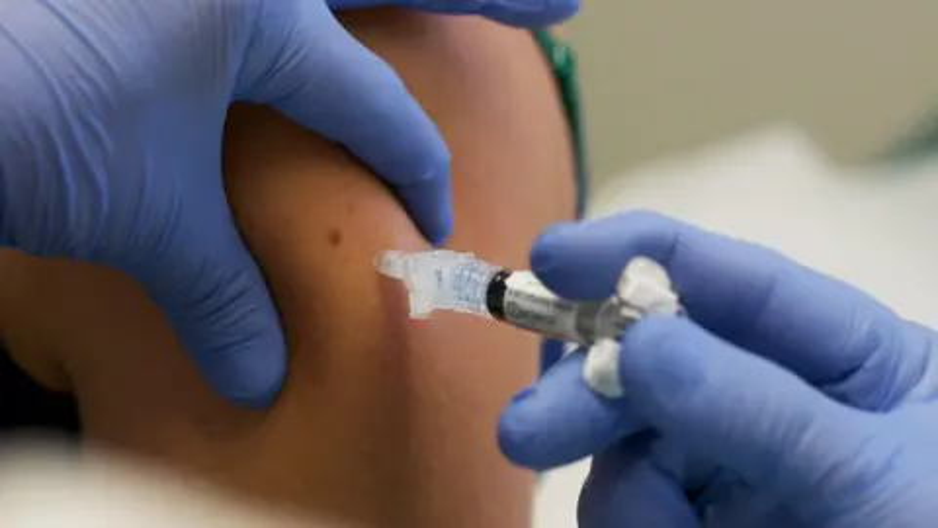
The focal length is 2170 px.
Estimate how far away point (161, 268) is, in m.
0.478
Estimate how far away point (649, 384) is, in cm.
41.1
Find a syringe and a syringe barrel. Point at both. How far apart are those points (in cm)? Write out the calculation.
Syringe: pixel (536, 302), depth ≈ 43.9 cm
Syringe barrel: pixel (552, 309), depth ≈ 43.7 cm
Gap across the image ≈ 0.3 cm
Depth gap = 43.9 − 43.7 = 0.2 cm
Distance = √(gap across the image² + depth gap²) = √(0.3² + 0.2²) = 0.4 cm
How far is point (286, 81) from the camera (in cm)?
47.3
